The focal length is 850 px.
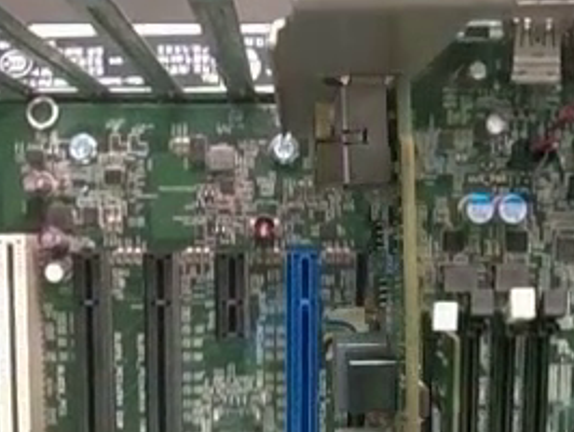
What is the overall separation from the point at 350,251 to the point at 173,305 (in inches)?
2.12

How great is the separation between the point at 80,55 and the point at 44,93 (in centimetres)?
5.3

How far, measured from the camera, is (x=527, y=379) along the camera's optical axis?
24.5 cm

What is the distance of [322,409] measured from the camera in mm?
247

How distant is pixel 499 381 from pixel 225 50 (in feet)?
0.410

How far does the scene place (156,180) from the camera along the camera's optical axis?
9.85 inches

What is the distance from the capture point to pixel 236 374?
0.248 metres

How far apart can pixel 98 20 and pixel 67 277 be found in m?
0.103

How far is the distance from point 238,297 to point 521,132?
9.4 centimetres

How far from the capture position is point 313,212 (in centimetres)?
25.0

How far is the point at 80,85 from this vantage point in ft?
0.762

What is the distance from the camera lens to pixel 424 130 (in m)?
0.250

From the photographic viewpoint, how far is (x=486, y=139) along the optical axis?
24.8cm

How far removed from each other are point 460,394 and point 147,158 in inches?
4.50

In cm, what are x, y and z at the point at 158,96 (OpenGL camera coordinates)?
(-3.6, 3.3, -24.6)

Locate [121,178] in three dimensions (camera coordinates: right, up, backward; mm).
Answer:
(-48, 10, -250)

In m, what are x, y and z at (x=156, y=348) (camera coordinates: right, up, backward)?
(-0.038, -0.039, -0.247)

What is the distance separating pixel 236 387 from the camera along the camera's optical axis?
0.248 metres
